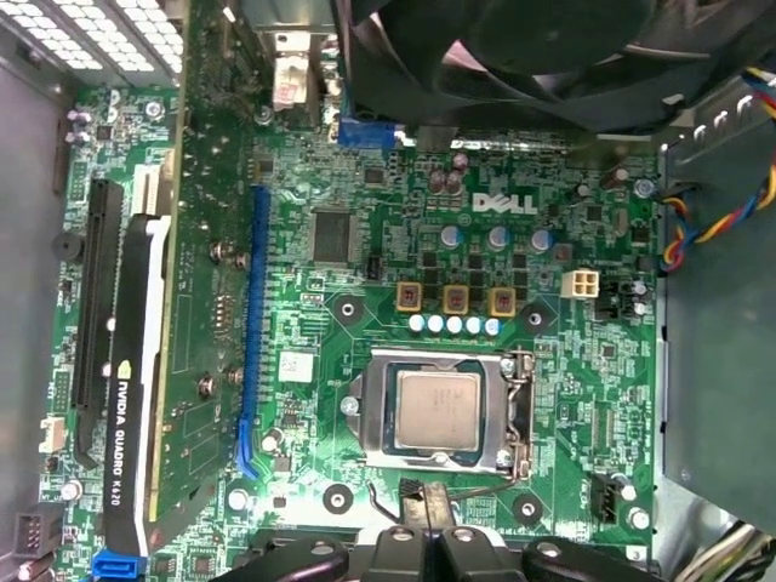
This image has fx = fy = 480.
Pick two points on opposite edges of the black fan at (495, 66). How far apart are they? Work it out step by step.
Physical size ≈ 9.3 cm
Edge pixels: (346, 66), (745, 66)
Size in pixels = 745 - 346 = 399 px
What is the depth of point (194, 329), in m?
0.14
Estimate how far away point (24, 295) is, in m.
0.18
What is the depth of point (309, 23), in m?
0.15
